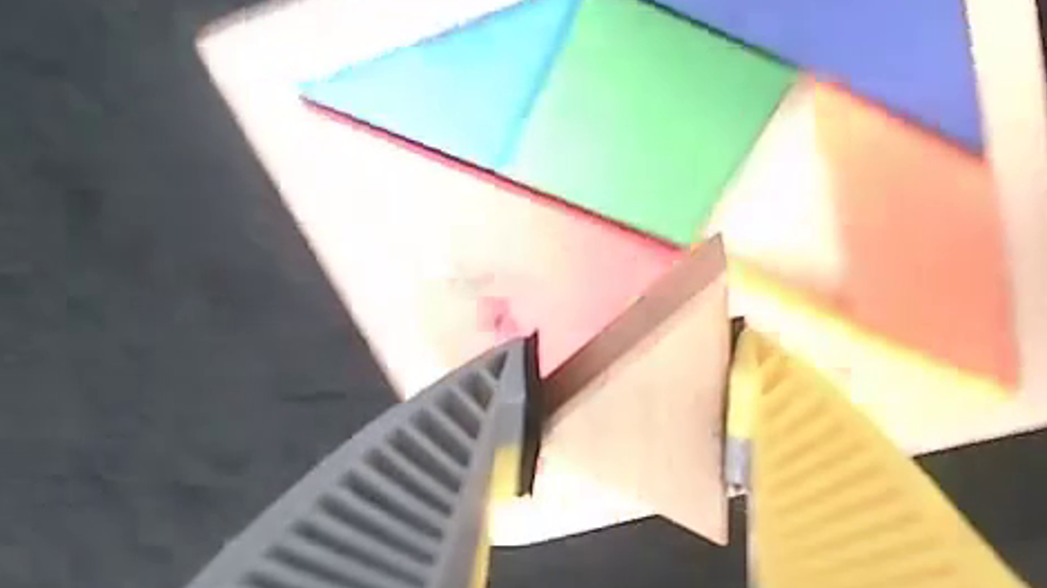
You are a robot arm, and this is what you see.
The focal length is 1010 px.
Trimming a strip off just one side edge, which side, right or left, would you crop to cut out the green square but keep the blue triangle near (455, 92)? -> Right.
Seen from the camera, does reaching the blue triangle from its right put the hand between the green square and the blue triangle? -> Yes.
